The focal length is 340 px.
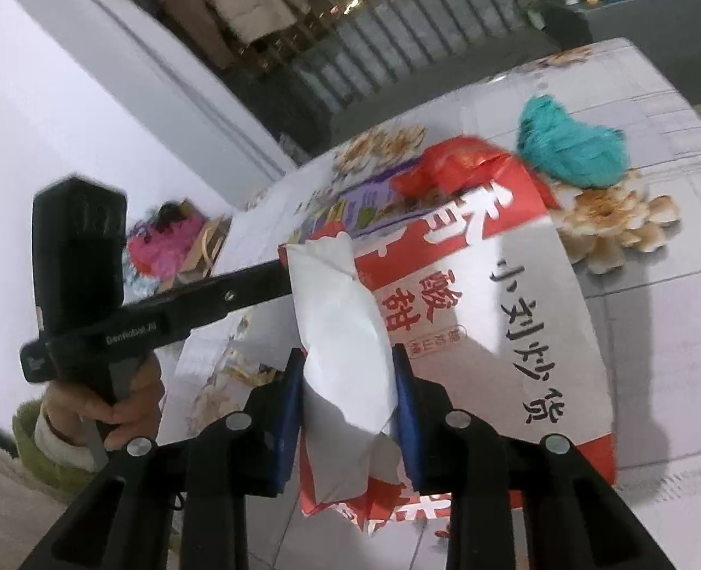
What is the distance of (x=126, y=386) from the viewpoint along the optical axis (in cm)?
16.6

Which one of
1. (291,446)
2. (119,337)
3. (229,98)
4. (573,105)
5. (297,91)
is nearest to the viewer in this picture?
(291,446)

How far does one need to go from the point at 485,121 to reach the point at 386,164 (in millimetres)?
135

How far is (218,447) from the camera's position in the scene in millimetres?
65

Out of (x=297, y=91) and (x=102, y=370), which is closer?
(x=102, y=370)

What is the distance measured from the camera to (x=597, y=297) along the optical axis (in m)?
0.159

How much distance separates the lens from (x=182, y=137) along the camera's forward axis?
1.123 m

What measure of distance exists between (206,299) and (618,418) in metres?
0.214

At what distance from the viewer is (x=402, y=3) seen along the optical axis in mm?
1565

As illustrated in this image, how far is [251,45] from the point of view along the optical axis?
159.6cm

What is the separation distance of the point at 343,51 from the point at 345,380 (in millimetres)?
2470

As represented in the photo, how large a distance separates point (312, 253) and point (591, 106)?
1.039 feet

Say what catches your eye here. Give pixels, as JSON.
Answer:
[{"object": "flowered tablecloth", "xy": [688, 265]}]

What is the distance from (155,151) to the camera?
1.082m

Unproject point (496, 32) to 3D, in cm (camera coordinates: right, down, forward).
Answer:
(97.3, -165.7, 157.4)

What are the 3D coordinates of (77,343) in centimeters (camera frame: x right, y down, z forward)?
(-12.6, 2.8, 11.4)

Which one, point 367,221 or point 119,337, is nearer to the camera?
point 119,337

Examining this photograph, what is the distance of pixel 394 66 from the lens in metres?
1.970
